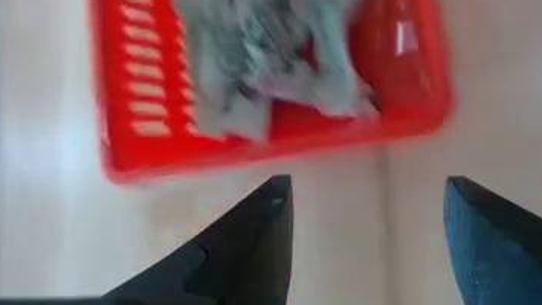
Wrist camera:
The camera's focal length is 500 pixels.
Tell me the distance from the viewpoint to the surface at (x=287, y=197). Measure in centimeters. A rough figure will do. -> The surface at (x=287, y=197) sits about 10 cm away.
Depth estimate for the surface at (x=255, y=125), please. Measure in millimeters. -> Maybe 185 mm.
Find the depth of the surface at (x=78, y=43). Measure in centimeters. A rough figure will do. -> It's about 25 cm away.
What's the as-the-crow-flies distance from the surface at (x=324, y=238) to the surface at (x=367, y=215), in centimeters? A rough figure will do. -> The distance is about 2 cm.
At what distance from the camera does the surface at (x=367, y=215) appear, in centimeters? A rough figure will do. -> That's 18 cm.
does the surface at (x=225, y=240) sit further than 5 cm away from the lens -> Yes.
